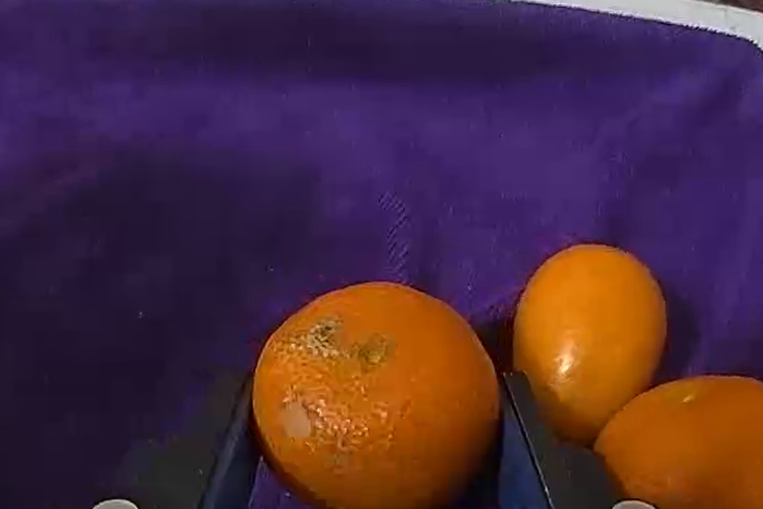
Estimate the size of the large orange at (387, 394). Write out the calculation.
Actual size ≈ 3.8 cm
Edges: (275, 472), (475, 335)
Size in the image = √((475 - 275)² + (472 - 335)²) = 242 px
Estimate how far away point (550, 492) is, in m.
0.08
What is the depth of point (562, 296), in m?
0.12
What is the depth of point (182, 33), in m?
0.22
